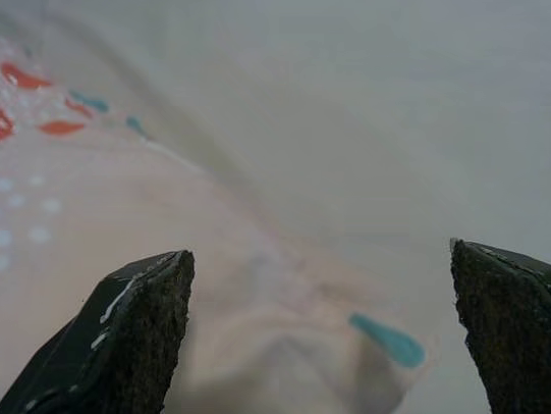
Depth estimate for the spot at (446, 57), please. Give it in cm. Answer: ~37.2 cm
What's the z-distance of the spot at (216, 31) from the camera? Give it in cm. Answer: ~45.7 cm
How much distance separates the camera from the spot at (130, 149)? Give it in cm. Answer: ~19.5 cm
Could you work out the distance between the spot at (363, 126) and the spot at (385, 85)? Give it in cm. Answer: ~5.5 cm
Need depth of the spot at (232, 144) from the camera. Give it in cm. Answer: ~34.7 cm
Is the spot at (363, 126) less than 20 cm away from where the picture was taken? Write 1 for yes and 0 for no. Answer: 0
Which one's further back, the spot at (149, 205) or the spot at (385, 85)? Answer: the spot at (385, 85)
